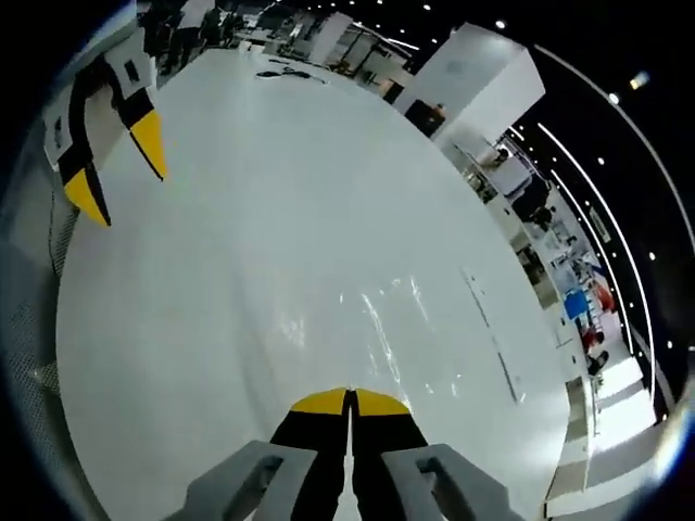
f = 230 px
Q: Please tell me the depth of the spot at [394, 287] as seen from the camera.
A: about 10.9 inches
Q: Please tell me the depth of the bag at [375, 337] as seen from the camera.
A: about 8.9 inches
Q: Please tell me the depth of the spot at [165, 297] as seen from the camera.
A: about 5.5 inches
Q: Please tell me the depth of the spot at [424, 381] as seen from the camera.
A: about 8.9 inches
